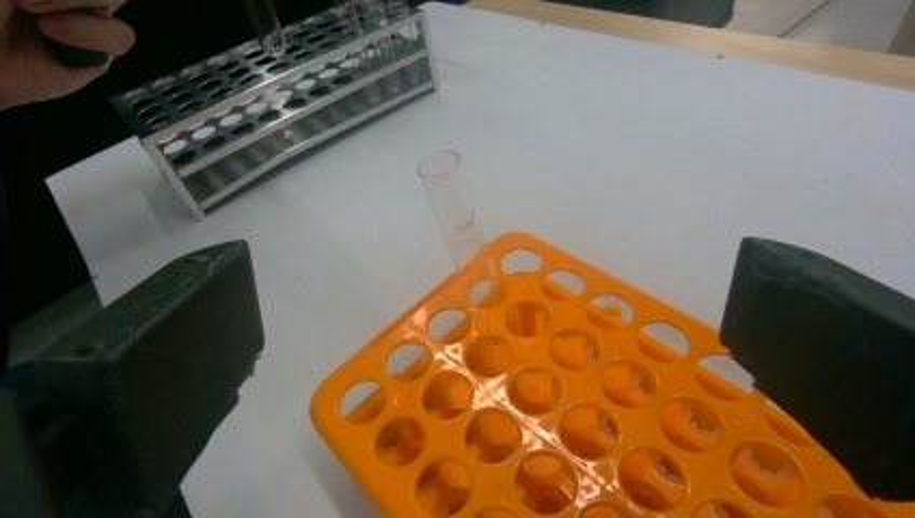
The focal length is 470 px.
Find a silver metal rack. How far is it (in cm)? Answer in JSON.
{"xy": [227, 117], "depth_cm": 36.9}
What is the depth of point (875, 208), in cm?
25.9
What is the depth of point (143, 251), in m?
0.35
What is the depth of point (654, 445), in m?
0.14
